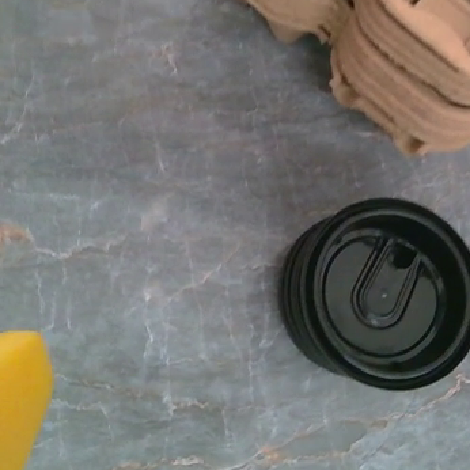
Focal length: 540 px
For someone standing in front of the camera and facing it, is the brown pulp cup carrier to their left or right? -> left
In a coordinate system for this image where y increases upward, would the brown pulp cup carrier get a lower y value than the lid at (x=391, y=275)? -> no
